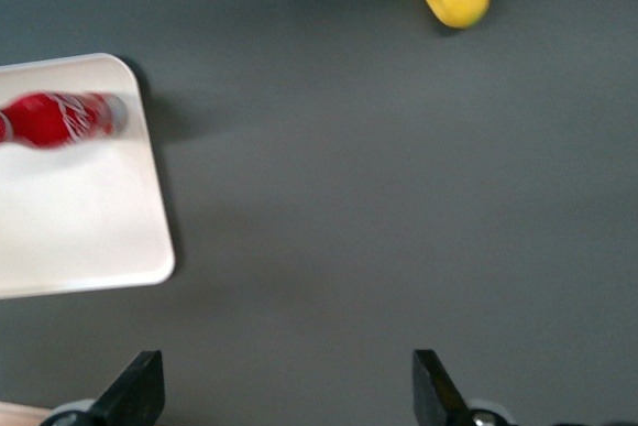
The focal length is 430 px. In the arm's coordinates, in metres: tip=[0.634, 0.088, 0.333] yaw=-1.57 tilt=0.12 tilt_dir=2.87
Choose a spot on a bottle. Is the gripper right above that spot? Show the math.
Bottle: at (46, 119)
Where the gripper would land: (311, 186)
Gap right in the picture ≈ -0.217 m
Gap up in the picture ≈ 0.083 m
Picture right, in the arm's axes = (cos(yaw), sin(yaw)) = (cos(-1.57), sin(-1.57)) = (0.001, -1.000)
Picture up, in the arm's axes = (-sin(yaw), cos(yaw)) = (1.000, 0.001)
Move = gap right × picture right + gap up × picture up = -0.217 × (0.001, -1.000) + 0.083 × (1.000, 0.001) = (0.083, 0.217) m
Target = tip + move = (0.634, 0.088) + (0.083, 0.217) = (0.717, 0.305) m
Length of the move = √(0.083² + 0.217²) = 0.232 m
Lined up (within 0.02 m)? 0.232 ≥ 0.02, so no
